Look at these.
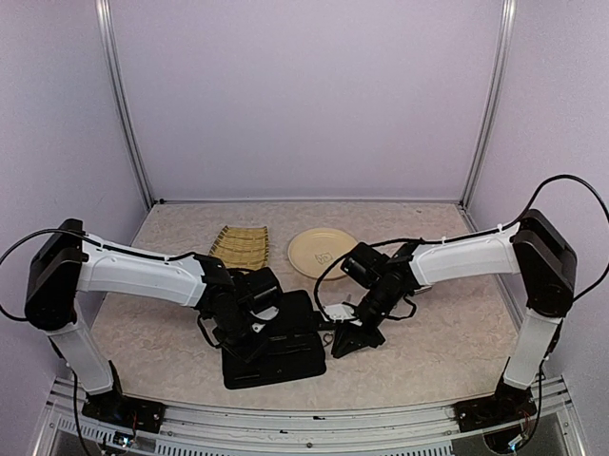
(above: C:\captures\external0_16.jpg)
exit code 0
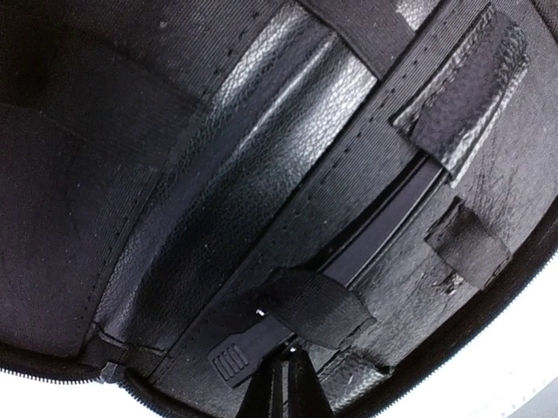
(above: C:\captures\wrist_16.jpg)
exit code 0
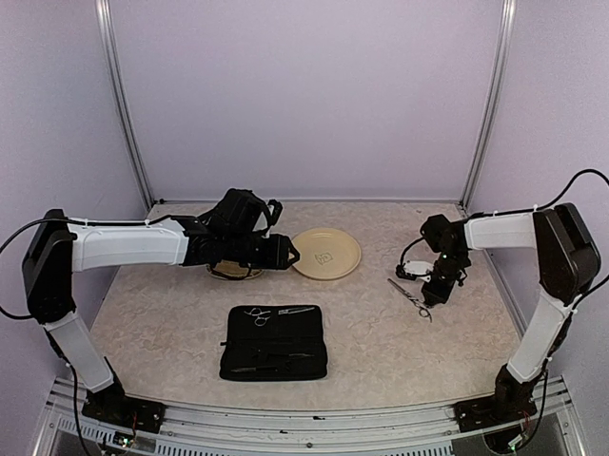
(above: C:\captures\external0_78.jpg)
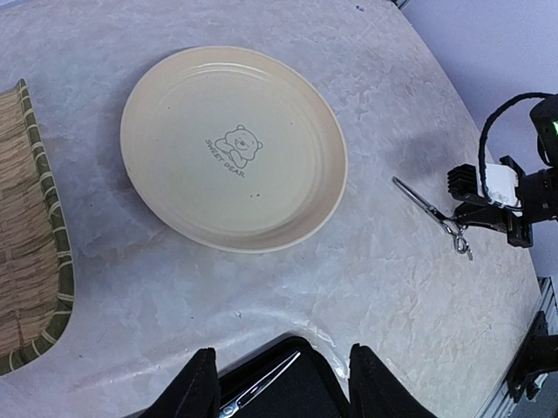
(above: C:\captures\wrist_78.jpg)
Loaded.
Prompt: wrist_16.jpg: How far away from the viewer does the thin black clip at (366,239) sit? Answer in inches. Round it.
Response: approx. 3 inches

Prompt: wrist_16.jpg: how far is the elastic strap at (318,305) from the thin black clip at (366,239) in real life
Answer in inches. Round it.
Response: approx. 1 inch

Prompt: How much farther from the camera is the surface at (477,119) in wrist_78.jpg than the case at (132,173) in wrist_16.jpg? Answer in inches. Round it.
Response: 19 inches

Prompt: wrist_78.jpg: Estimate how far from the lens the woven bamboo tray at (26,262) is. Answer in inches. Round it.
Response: approx. 6 inches

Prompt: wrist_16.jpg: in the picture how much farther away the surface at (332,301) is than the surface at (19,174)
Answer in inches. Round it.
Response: approx. 1 inch

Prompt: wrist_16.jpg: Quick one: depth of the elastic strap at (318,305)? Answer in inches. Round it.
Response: approx. 3 inches

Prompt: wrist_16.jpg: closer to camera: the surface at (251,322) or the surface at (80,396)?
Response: the surface at (251,322)

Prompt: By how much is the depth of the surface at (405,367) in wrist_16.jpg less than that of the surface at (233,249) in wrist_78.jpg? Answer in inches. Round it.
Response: 4 inches

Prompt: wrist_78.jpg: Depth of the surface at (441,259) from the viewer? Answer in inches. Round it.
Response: approx. 13 inches

